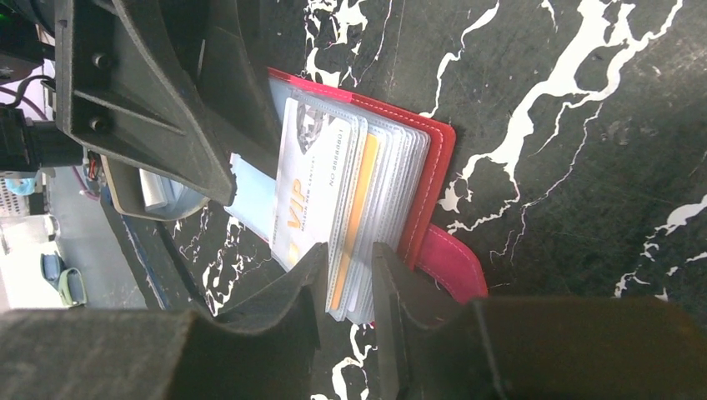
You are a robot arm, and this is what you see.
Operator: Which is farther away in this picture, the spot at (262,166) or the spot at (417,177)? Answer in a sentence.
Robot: Depth comparison of the spot at (262,166) and the spot at (417,177): the farther is the spot at (262,166).
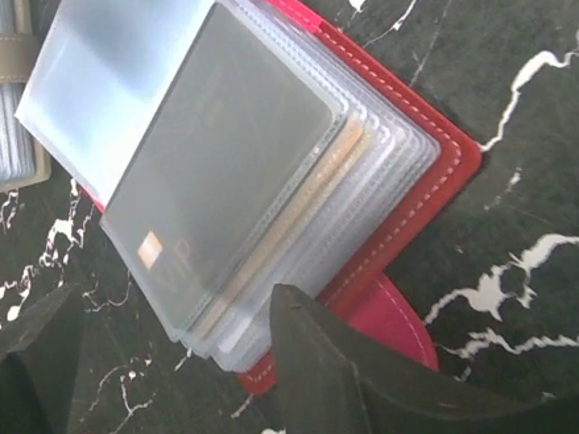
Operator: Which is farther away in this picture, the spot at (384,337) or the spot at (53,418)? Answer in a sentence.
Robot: Depth comparison of the spot at (384,337) and the spot at (53,418): the farther is the spot at (384,337).
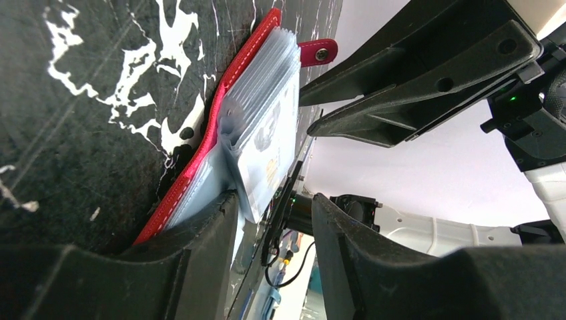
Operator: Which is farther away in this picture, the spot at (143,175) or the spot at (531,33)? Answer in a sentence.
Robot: Depth comparison of the spot at (143,175) and the spot at (531,33): the farther is the spot at (531,33).
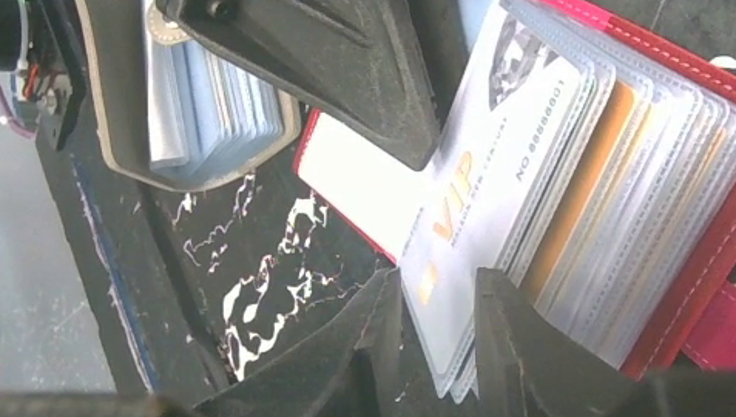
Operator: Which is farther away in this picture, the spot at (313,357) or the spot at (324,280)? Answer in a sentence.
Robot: Depth comparison of the spot at (313,357) and the spot at (324,280): the farther is the spot at (324,280).
